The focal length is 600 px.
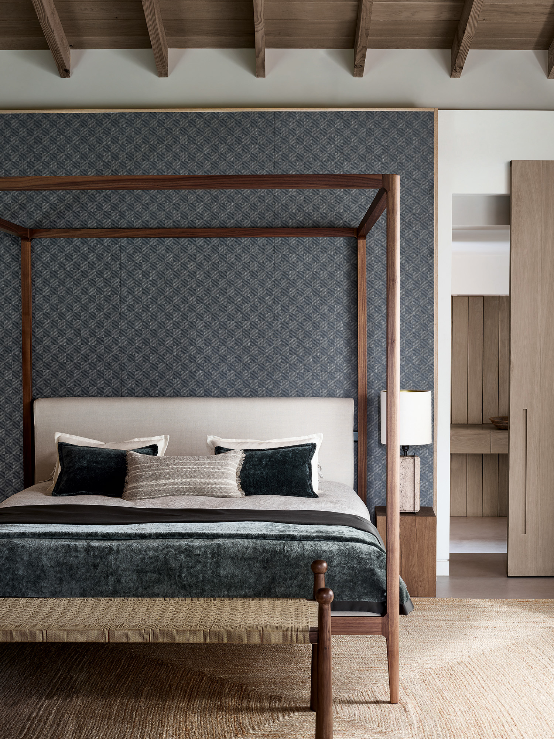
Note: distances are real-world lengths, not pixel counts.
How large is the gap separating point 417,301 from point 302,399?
3.50ft

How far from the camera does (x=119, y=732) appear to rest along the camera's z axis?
2.30 m

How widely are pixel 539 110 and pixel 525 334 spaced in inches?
62.3

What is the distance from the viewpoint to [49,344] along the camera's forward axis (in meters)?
4.24

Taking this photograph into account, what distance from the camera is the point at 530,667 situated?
2.83m

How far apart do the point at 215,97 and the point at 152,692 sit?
373 cm

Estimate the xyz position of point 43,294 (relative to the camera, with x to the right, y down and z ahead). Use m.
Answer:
(-1.65, -0.53, 4.23)

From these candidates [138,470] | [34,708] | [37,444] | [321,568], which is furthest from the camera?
[37,444]

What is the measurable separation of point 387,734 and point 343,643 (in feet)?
2.59

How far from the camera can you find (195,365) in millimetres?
4238

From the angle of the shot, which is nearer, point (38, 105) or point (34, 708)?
point (34, 708)

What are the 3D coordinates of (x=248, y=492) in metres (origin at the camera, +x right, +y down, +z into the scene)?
(-0.17, 0.72, 3.49)

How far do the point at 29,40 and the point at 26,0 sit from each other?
287 mm

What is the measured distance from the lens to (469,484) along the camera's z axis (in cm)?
579

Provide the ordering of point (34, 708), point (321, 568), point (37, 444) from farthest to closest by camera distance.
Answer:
point (37, 444)
point (34, 708)
point (321, 568)

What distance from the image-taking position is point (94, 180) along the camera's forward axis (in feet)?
8.11

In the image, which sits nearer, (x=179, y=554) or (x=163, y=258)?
(x=179, y=554)

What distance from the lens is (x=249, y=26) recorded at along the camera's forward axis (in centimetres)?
408

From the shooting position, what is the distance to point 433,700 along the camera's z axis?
254cm

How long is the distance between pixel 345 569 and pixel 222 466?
1.18m

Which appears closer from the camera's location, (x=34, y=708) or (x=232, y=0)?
(x=34, y=708)

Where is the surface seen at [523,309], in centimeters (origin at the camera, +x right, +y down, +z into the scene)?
(171, -42, 416)

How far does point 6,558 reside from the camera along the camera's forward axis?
2.56 metres
